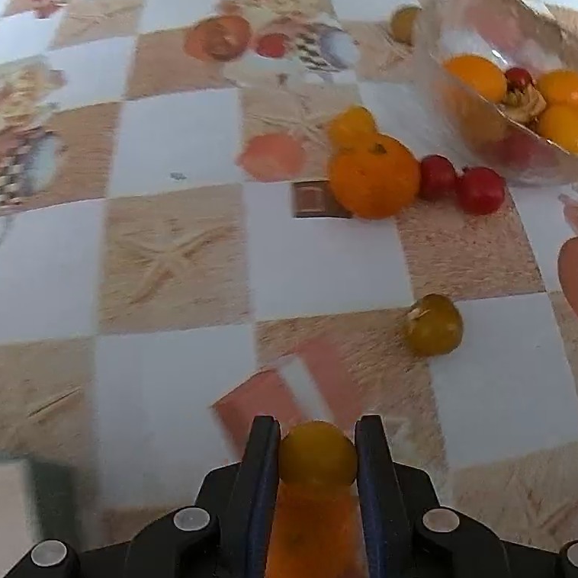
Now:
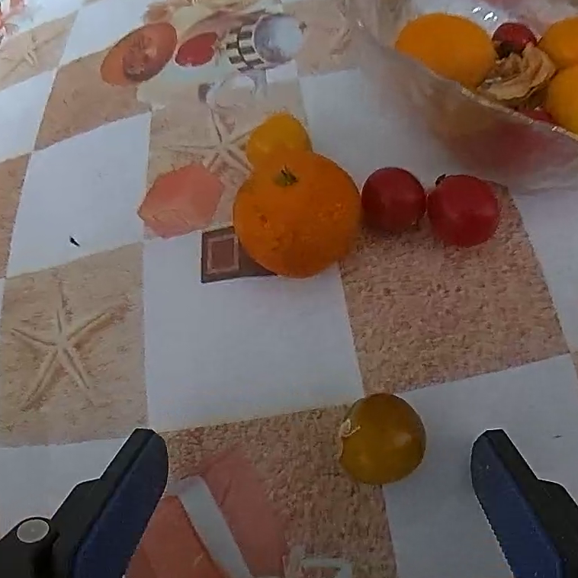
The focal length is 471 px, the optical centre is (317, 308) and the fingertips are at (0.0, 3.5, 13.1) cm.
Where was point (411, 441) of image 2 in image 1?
[456, 329]
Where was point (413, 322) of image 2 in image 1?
[445, 259]
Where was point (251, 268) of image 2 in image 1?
[334, 210]
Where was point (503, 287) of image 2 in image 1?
[503, 245]
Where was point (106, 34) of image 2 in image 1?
[182, 15]
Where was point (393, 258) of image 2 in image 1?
[430, 216]
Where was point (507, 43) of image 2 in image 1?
[513, 81]
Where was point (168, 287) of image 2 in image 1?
[268, 217]
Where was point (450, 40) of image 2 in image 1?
[479, 74]
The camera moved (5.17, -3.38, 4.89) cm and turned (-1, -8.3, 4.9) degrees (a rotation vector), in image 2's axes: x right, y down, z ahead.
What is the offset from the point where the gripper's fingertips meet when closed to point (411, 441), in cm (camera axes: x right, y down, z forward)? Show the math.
Match in image 1: (456, 329)
Lens distortion: small
Without the rotation = (456, 329) rotated by (1, 8.3, -4.9) degrees = (535, 306)
Shift in y = 306 − 441 = -135 px
Pixels from centre = 306 − 308 = -2 px
Depth = (focal length × move down − pixels from centre × move ahead) / shift = (471 × (-3.38) − (-2) × 4.89) / (-135) = (-1591.98 − (-9.78)) / (-135) = -1582.2 / (-135) = 11.7 cm
Right of the camera = (x − centre x) × depth / focal length = (411 − 317) × 11.7 / 471 = 2.3 cm
Down from the camera = (y − centre y) × depth / focal length = (441 − 308) × 11.7 / 471 = 3.3 cm
Offset = (right, down, depth) − fingertips = (2.3, 3.3, 11.7) − (0.0, 3.5, 13.1) = (2.3, -0.2, -1.4) cm
Between the fingers? maybe
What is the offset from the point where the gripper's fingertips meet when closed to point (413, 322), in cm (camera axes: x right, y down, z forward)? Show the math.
Match in image 1: (445, 259)
Lens distortion: small
Without the rotation = (445, 259) rotated by (1, 8.3, -4.9) degrees = (517, 234)
Shift in x = 517 − 413 = 104 px
Pixels from centre = 517 − 317 = 200 px
Depth = (focal length × move right − pixels from centre × move ahead) / shift = (471 × 5.17 − 200 × 4.89) / 104 = (2435.07 − 978) / 104 = 1457.07 / 104 = 14.0 cm
Right of the camera = (x − centre x) × depth / focal length = (413 − 317) × 14.0 / 471 = 2.9 cm
Down from the camera = (y − centre y) × depth / focal length = (322 − 308) × 14.0 / 471 = 0.4 cm
Offset = (right, down, depth) − fingertips = (2.9, 0.4, 14.0) − (0.0, 3.5, 13.1) = (2.9, -3.1, 0.9) cm
Between the fingers? no
